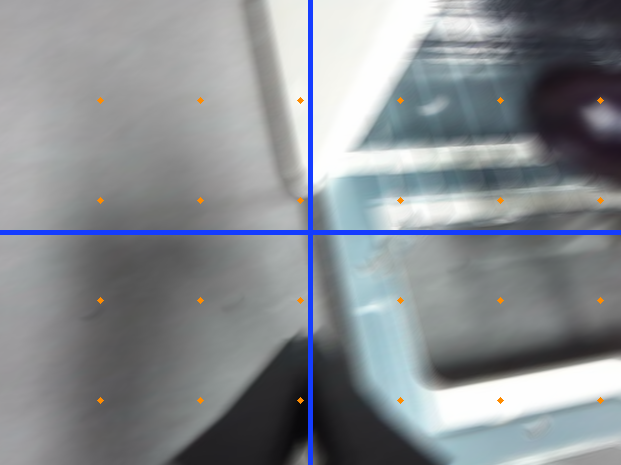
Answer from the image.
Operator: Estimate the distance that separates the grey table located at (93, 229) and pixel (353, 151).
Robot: 15.3 cm.
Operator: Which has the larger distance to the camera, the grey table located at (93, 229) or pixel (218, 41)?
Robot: Pixel (218, 41).
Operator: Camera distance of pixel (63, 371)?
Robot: 27.3 cm.
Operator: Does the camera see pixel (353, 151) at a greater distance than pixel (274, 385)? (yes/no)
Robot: Yes.
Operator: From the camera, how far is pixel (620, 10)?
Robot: 42.6 cm.
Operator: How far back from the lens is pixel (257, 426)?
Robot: 8.3 cm.
